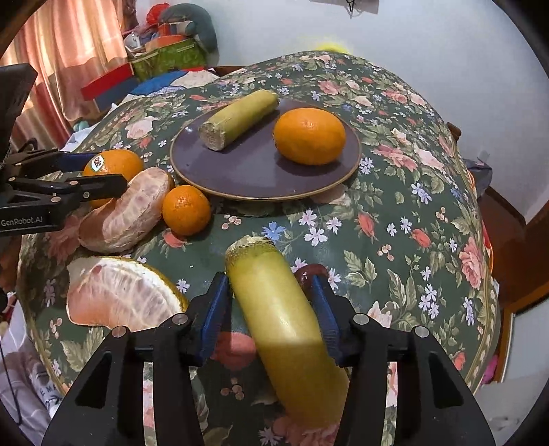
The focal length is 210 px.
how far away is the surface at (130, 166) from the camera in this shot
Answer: 15.2 cm.
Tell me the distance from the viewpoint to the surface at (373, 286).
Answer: 12.9 cm.
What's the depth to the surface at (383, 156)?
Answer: 20.6 cm.
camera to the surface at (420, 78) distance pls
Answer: 77.8 cm.
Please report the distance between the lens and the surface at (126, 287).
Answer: 10.5 cm.
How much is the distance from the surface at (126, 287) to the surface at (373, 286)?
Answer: 16.0 cm.
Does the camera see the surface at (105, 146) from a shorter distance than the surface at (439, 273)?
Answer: Nope.
